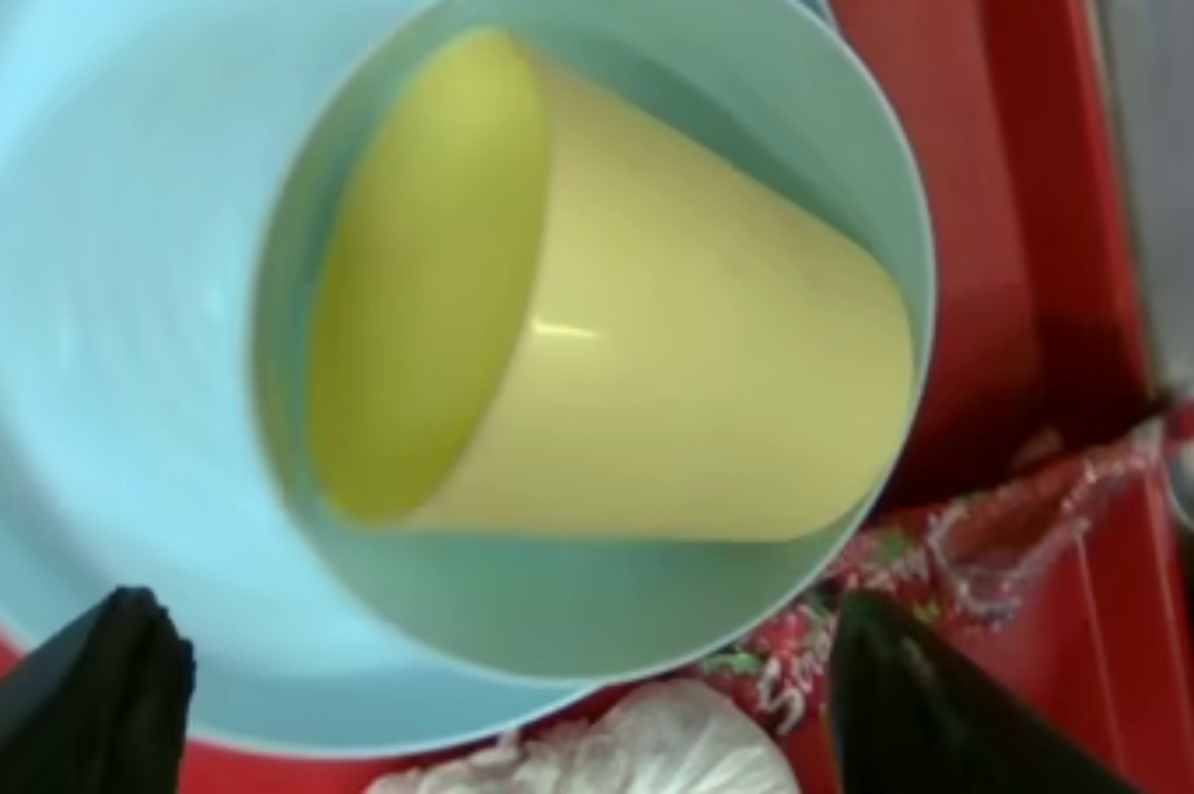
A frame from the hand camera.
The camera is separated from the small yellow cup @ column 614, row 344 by 15.2 cm.
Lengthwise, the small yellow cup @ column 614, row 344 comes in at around 9.5 cm.
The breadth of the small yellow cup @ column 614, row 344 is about 6.4 cm.
